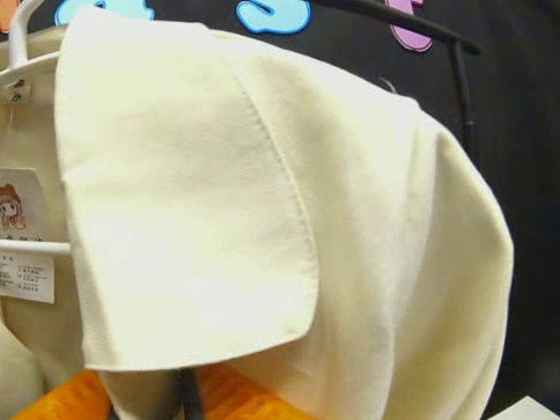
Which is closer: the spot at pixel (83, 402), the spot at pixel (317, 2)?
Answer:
The spot at pixel (83, 402)
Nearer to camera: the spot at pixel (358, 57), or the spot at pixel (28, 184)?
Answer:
The spot at pixel (28, 184)
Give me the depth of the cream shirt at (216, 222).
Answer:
Around 10.6 cm
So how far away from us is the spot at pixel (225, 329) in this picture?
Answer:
Around 9.5 cm
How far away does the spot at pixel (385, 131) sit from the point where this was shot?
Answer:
Around 10.9 cm
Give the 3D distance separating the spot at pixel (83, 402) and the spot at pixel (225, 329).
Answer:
Around 5.3 cm
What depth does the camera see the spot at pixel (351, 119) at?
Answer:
Around 11.0 cm
